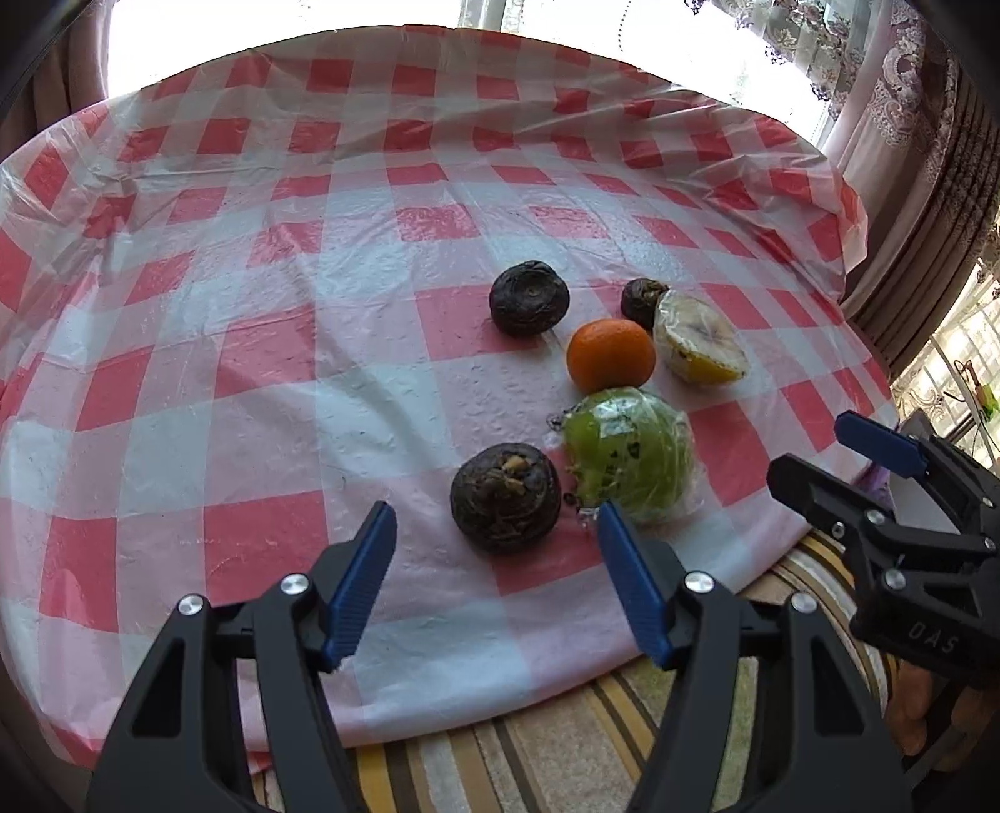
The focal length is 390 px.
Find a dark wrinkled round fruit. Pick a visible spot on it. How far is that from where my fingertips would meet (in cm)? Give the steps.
Where the fingertips would meet: pixel (497, 512), depth ~ 13.1 cm
Dark wrinkled round fruit: pixel (505, 492), depth ~ 12.4 cm
Ahead = object depth - fingertip depth = 12.4 - 13.1 = -0.7 cm
Right of the fingertips ~ 0.3 cm
Down from the fingertips ~ -0.9 cm
Total distance = sqrt(ahead**2 + right**2 + down**2) = sqrt((-0.7)**2 + 0.3**2 + (-0.9)**2) = 1.2 cm
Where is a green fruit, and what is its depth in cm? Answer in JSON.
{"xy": [630, 447], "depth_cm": 13.0}
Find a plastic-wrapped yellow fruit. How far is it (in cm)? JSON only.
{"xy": [695, 339], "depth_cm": 17.8}
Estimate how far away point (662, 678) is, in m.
0.108
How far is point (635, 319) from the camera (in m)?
0.218
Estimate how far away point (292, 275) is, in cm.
20.4
